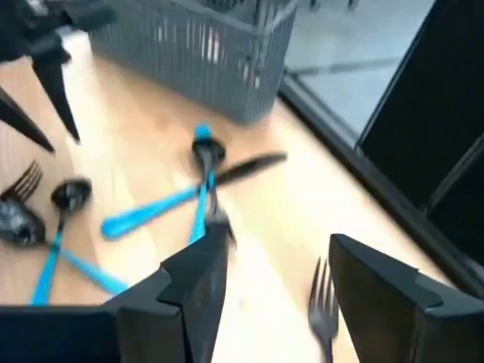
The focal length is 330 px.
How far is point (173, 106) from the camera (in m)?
0.457
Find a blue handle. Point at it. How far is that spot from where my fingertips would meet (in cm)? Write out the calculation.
Where the fingertips would meet: at (282, 240), depth ≈ 10.9 cm
Blue handle: at (118, 225), depth ≈ 30.7 cm
Forward = object depth - fingertip depth = 30.7 - 10.9 = 19.8 cm
Right of the fingertips ≈ -13.6 cm
Down from the fingertips ≈ 2.0 cm
Distance = sqrt(forward^2 + right^2 + down^2) = sqrt(19.8^2 + (-13.6)^2 + 2.0^2) = 24.1 cm
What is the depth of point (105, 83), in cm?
46.9
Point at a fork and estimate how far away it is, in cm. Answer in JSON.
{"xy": [19, 192], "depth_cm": 31.3}
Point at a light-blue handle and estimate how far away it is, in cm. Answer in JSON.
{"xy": [43, 285], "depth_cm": 25.7}
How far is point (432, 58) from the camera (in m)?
1.326
